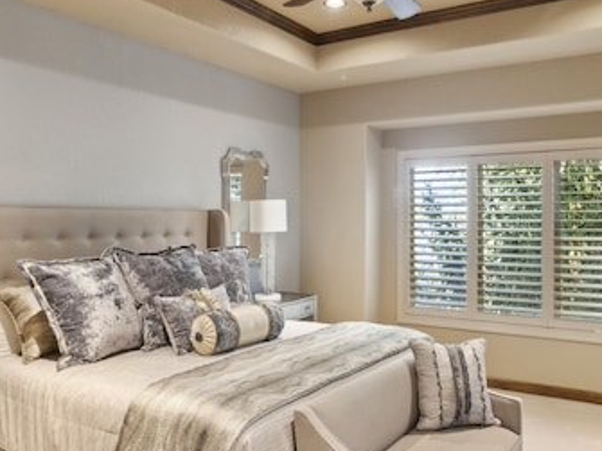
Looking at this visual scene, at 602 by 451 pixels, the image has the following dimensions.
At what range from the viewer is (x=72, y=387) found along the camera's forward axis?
8.10 feet

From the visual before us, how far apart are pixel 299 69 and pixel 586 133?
2.38m

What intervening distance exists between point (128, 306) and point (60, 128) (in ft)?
4.23

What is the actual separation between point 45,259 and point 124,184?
2.55 ft

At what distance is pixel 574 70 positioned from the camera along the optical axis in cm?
414

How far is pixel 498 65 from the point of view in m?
4.44

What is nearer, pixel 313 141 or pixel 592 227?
pixel 592 227

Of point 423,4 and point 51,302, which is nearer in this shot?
point 51,302

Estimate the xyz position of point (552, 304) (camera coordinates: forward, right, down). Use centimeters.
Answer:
(460, 210, 66)

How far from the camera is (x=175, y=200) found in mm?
4294

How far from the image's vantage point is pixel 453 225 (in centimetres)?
513

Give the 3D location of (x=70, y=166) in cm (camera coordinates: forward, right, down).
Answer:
(364, -138, -36)

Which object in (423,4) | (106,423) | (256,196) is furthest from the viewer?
(256,196)

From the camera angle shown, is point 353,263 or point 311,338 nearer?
point 311,338

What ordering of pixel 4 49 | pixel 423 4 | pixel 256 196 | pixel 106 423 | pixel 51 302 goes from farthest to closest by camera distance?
pixel 256 196, pixel 423 4, pixel 4 49, pixel 51 302, pixel 106 423

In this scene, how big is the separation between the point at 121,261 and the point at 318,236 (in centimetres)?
256

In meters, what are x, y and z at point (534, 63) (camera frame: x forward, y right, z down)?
(4.31, 1.82, -1.25)

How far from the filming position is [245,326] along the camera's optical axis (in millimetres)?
2991

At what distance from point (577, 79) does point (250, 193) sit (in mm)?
2747

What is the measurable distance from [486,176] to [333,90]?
1.62 meters

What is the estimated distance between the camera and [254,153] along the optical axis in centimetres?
495

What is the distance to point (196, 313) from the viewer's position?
2998mm

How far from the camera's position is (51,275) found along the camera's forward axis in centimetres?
290
